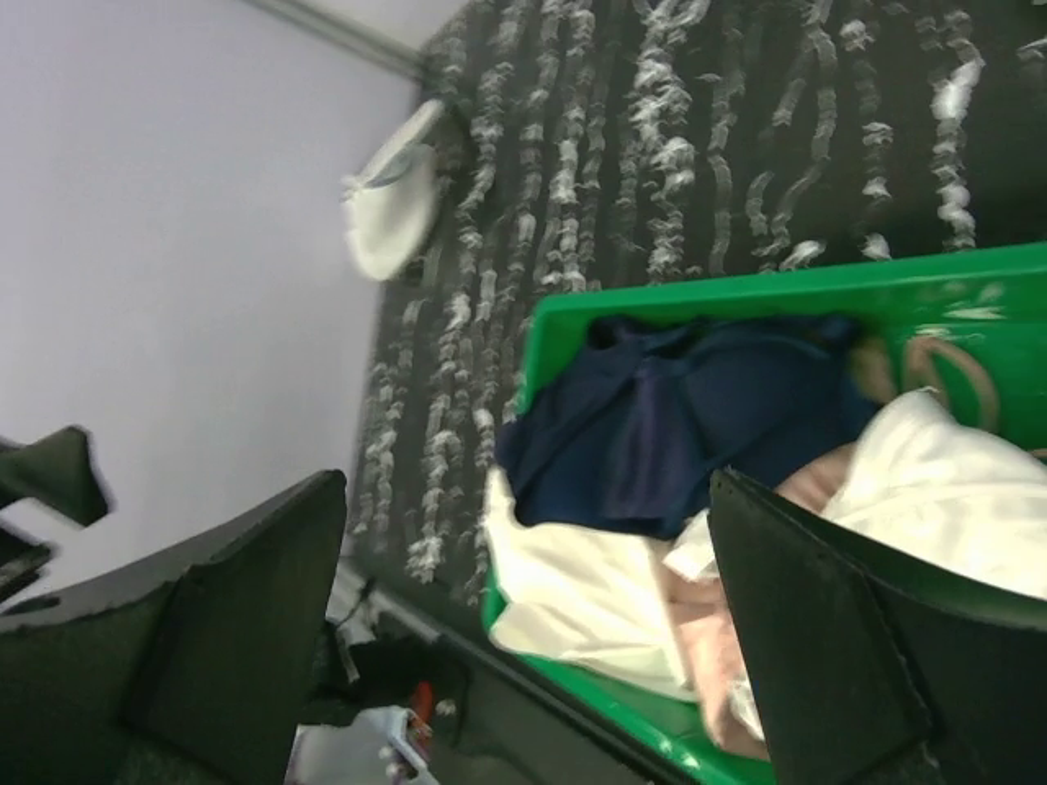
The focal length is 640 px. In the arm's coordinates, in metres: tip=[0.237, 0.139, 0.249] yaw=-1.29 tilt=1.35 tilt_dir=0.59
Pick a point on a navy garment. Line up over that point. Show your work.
Navy garment: at (615, 448)
Going straight down, the gripper lands at: (955, 540)
Gap right in the image ~ -0.143 m
Gap up in the image ~ 0.062 m
Image right, in the arm's axes = (cos(yaw), sin(yaw)) = (cos(-1.29), sin(-1.29)) = (0.277, -0.961)
Image up, in the arm's axes = (-sin(yaw), cos(yaw)) = (0.961, 0.277)
Move = gap right * image right + gap up * image up = -0.143 * (0.277, -0.961) + 0.062 * (0.961, 0.277) = (0.020, 0.155) m
Target = tip + move = (0.237, 0.139) + (0.020, 0.155) = (0.257, 0.294) m
Distance to move = sqrt(0.020**2 + 0.155**2) = 0.156 m
Lined up before moving (within 0.02 m)? 0.156 >= 0.02, so no
